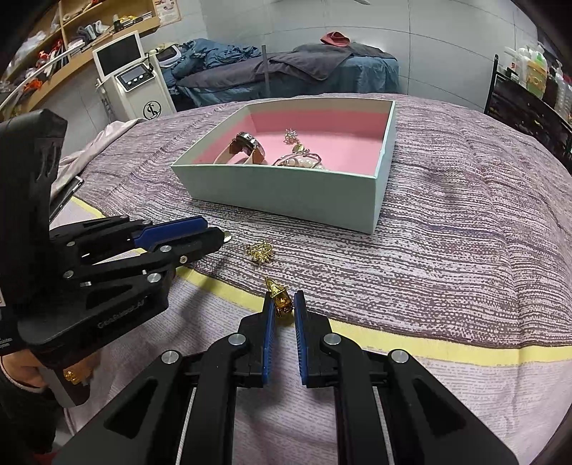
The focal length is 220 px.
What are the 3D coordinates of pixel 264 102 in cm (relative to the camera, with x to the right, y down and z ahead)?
(-2.8, -18.0, 24.5)

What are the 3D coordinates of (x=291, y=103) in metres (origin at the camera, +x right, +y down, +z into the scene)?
(0.006, -0.168, 0.232)

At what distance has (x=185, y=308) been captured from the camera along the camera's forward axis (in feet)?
0.460

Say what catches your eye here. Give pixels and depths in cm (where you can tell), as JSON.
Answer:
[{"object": "yellow band", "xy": [429, 343]}, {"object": "white machine", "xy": [132, 86], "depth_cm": 82.7}, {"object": "small gold earring", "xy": [279, 297], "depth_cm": 11.7}, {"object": "flower earring", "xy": [260, 251], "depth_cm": 15.4}]

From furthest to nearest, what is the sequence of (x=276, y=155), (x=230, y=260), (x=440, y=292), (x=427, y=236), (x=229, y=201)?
(x=276, y=155), (x=229, y=201), (x=230, y=260), (x=427, y=236), (x=440, y=292)

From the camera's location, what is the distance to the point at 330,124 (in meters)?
0.234

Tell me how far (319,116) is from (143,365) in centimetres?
29.8

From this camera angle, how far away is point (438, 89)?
0.746 m

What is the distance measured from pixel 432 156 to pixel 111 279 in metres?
0.280

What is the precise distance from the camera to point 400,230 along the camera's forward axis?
5.47 inches

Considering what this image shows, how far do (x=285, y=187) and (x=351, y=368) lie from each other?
117 millimetres

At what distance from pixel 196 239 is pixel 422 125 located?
28.9 cm

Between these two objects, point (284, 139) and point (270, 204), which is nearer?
point (270, 204)

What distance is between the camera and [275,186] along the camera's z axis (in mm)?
150

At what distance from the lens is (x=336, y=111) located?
0.704 feet

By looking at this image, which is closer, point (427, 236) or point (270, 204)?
point (427, 236)

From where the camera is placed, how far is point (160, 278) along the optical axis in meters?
0.090

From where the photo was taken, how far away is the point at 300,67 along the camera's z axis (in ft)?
2.011
